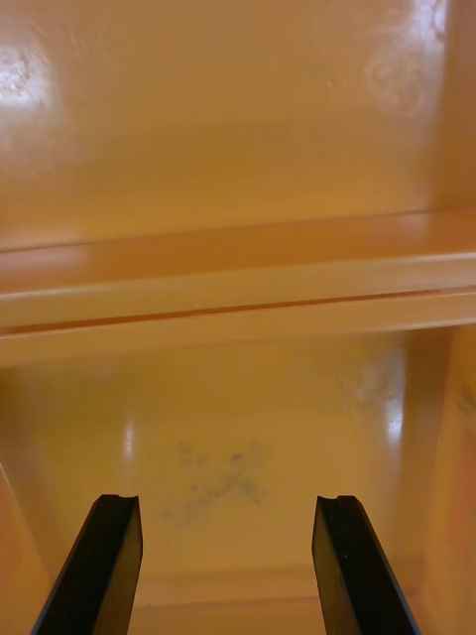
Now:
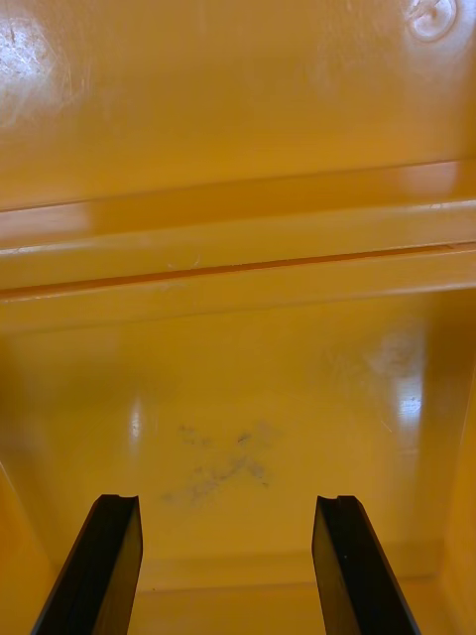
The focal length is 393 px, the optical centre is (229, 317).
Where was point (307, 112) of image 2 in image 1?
[296, 170]
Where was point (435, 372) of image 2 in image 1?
[413, 396]
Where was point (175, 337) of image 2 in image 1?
[175, 364]
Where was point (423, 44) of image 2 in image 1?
[394, 116]
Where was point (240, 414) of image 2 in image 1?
[234, 434]
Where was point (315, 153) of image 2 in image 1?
[303, 204]
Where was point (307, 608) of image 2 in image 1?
[297, 622]
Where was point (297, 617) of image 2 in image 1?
[287, 631]
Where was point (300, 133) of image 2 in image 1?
[290, 187]
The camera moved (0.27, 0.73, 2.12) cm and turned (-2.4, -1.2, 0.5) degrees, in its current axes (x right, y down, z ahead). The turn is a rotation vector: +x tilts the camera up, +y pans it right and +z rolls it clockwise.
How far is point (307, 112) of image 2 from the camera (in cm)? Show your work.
Same point in image 1: (296, 170)
Lens distortion: small
Without the rotation = (296, 170) rotated by (2.4, 1.2, -0.5) degrees = (304, 150)
Shift in y = 150 - 112 = 38 px
Pixels from centre = 150 - 317 = -167 px
Depth = (focal length * move down - pixels from centre * move ahead) / shift = (393 * 0.73 - (-167) * 2.12) / 38 = (286.89 - (-354.04)) / 38 = 640.93 / 38 = 16.9 cm
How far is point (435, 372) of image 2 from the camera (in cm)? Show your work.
Same point in image 1: (413, 396)
Lens distortion: small
Without the rotation = (413, 396) rotated by (2.4, 1.2, -0.5) degrees = (422, 378)
Shift in x = 422 - 435 = -13 px
Pixels from centre = 422 - 229 = 193 px
Depth = (focal length * move right - pixels from centre * move ahead) / shift = (393 * 0.27 - 193 * 2.12) / (-13) = (106.11 - 409.16) / (-13) = -303.05 / (-13) = 23.3 cm
